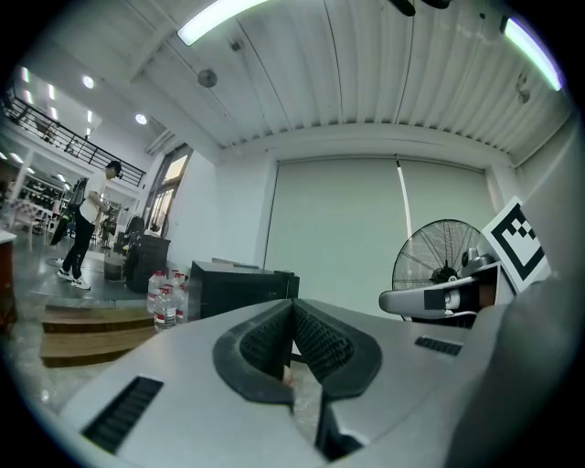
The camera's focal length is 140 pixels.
Tell me the distance from the viewpoint to the point at <179, 166>.
=> Estimated at 3.73 m.
Relative to the camera, is the fridge at <239, 292> farther off than the point at <376, 308>?
=> no
From where this photo was taken, how far away is the point at <356, 217>?
=> The depth is 1.68 m.
